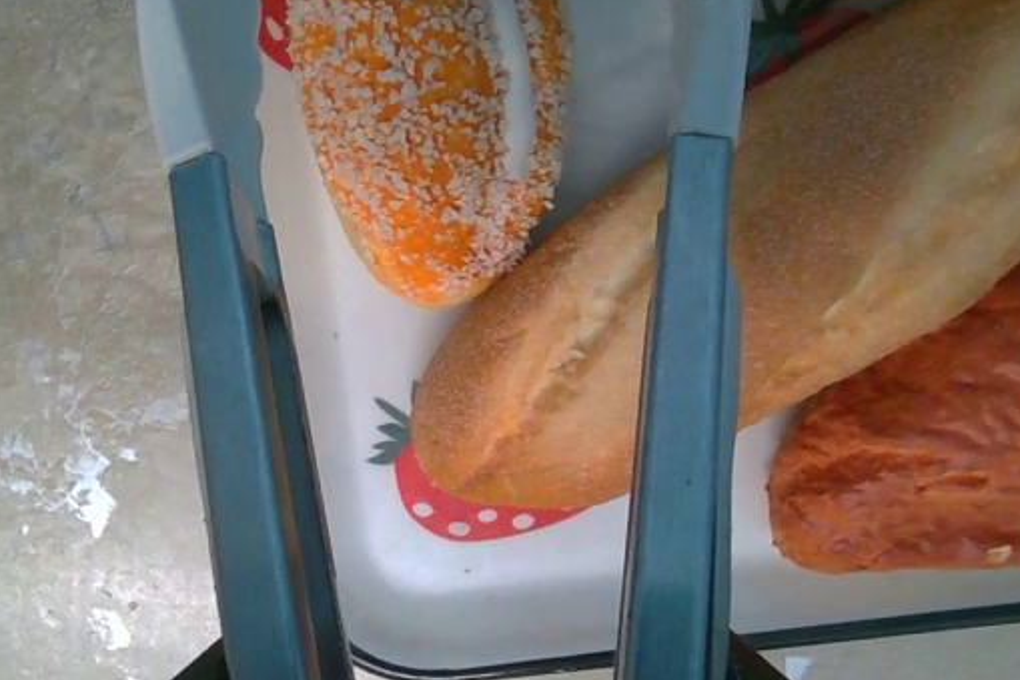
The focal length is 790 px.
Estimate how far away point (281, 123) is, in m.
0.20
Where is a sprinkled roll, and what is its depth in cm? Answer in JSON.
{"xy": [425, 91], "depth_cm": 15.7}
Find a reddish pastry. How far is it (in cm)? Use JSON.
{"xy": [944, 432], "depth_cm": 18.6}
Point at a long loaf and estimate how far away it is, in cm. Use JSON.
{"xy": [828, 213], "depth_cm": 16.4}
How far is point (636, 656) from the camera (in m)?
0.07
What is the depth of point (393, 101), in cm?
15.8
